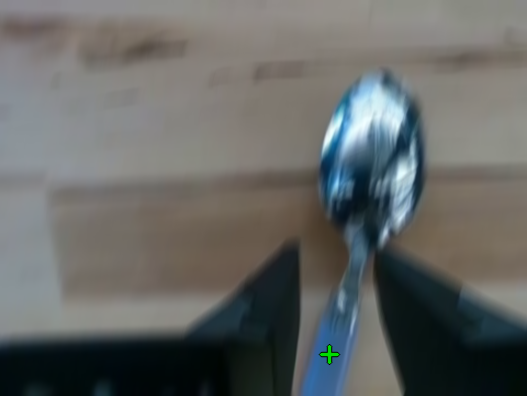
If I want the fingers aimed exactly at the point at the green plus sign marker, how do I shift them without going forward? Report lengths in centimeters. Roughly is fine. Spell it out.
Left: zero centimetres, down: four centimetres.

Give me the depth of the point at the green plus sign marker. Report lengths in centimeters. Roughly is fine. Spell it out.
Twelve centimetres.

